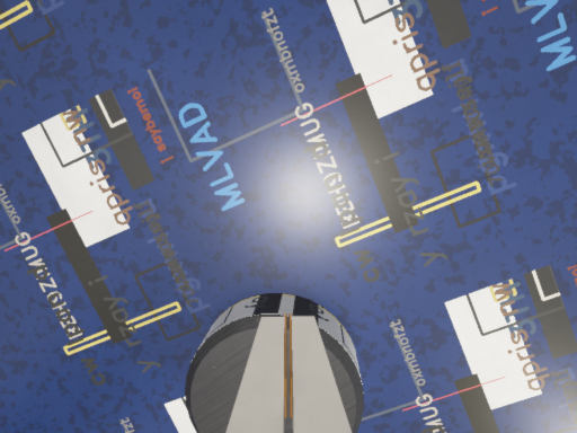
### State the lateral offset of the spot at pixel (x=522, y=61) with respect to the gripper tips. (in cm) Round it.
Maybe 11 centimeters right.

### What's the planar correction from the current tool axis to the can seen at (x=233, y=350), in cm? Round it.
Just 2 centimeters left and 4 centimeters down.

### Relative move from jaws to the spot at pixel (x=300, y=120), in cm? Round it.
Head 1 centimeter right, 5 centimeters up and 9 centimeters forward.

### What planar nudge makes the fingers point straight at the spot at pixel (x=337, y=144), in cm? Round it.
Translate 2 centimeters right and 4 centimeters up.

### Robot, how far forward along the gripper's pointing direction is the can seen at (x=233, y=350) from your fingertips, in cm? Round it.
About 3 centimeters along the axis.

